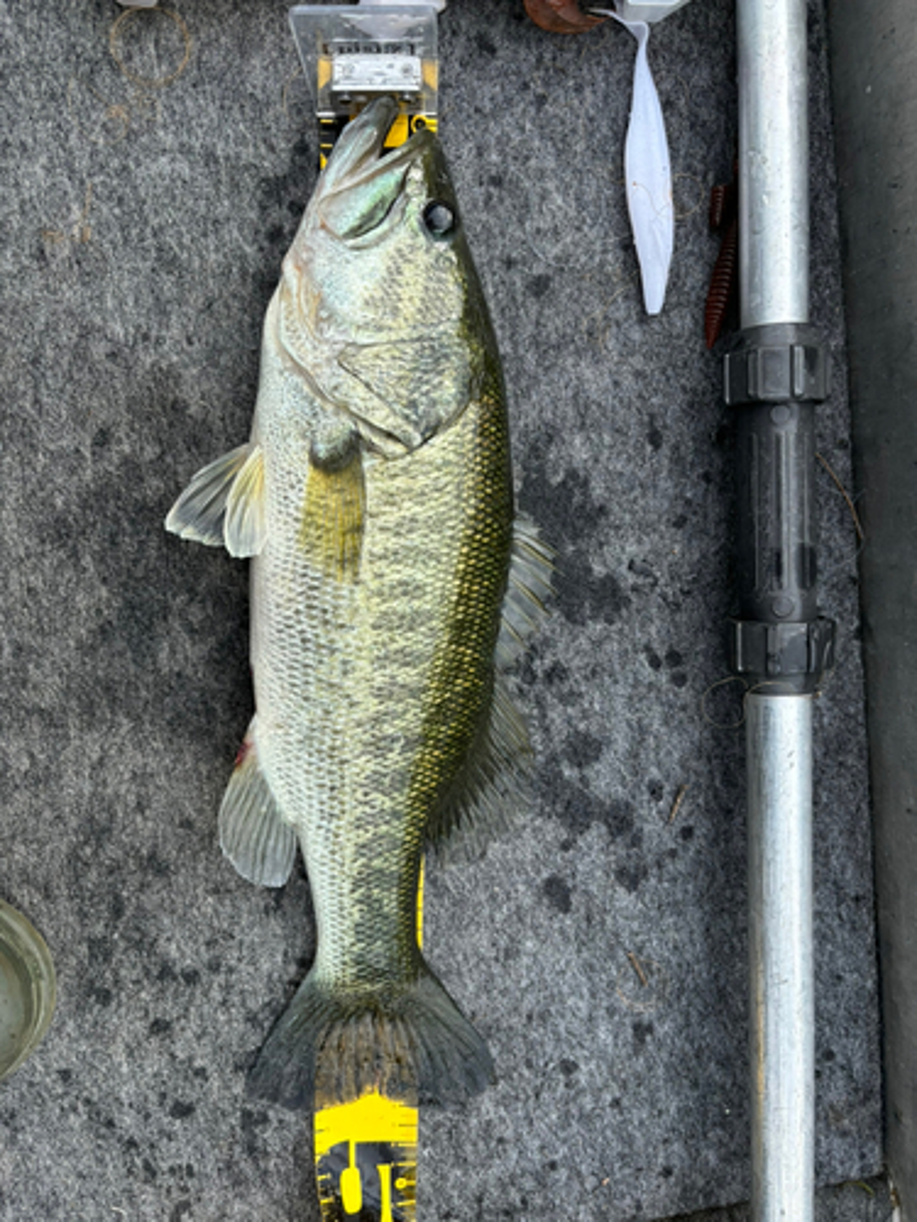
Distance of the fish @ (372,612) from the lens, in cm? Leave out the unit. 51.5
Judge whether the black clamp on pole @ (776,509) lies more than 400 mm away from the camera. yes
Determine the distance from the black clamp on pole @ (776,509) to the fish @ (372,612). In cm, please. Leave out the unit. 20.7
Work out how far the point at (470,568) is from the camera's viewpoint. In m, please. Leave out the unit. 0.522
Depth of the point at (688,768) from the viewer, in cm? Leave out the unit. 63.3
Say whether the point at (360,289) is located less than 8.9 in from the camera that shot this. no
